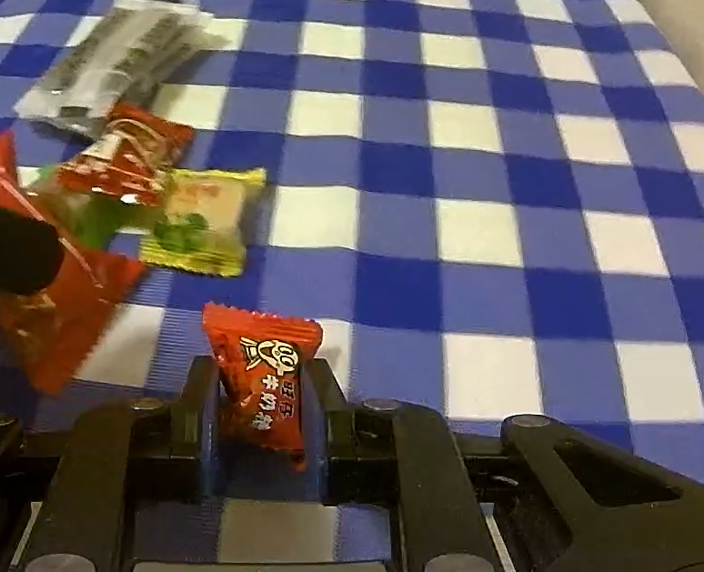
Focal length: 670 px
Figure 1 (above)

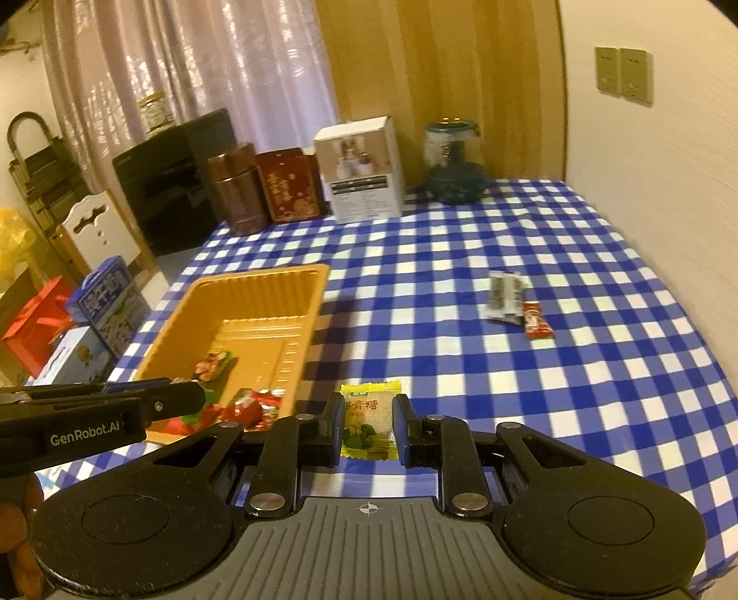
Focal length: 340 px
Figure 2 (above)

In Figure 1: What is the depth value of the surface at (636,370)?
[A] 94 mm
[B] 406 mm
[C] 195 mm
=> [C]
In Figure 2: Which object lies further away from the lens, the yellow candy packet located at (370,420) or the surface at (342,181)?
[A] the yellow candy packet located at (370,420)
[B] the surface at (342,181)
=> [B]
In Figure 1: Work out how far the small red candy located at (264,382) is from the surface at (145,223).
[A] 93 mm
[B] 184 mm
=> [A]
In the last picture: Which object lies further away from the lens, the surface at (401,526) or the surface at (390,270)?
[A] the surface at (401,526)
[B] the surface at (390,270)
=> [B]
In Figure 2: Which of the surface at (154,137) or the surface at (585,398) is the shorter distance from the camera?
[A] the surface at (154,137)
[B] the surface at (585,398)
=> [B]
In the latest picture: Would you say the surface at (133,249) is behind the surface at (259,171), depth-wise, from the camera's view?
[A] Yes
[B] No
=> [A]
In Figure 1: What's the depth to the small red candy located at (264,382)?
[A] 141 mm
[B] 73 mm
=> [A]
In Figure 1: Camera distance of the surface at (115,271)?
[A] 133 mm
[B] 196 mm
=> [B]
